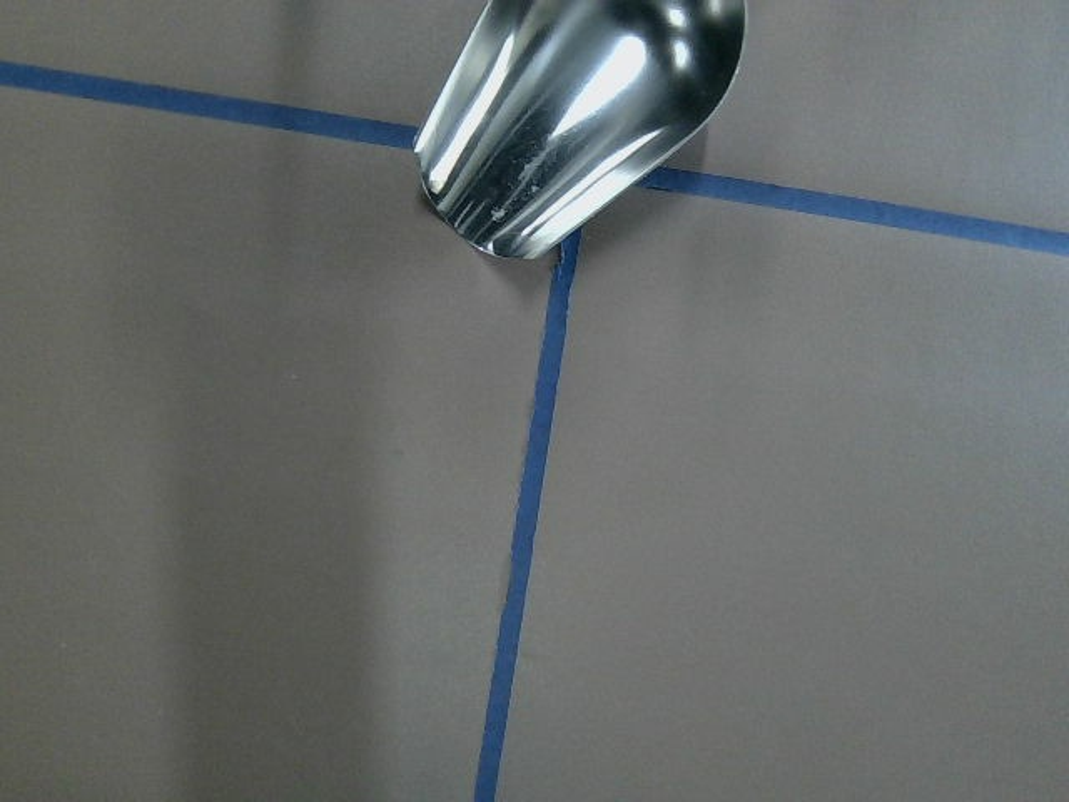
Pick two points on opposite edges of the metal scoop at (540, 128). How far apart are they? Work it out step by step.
Actual size ≈ 11.3 cm
Edge pixels: (423, 128), (699, 128)
Size in pixels = 699 - 423 = 276 px
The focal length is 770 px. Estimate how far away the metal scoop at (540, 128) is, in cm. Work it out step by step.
Distance from the camera = focal length * actual size / size in pixels = 770 * 11.3 / 276 = 31.5 cm
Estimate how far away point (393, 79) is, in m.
0.333
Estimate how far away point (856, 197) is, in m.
0.347
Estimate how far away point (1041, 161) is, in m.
0.349
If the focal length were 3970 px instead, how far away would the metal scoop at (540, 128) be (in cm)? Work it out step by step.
Distance from the camera = focal length * actual size / size in pixels = 3970 * 11.3 / 276 = 162.5 cm
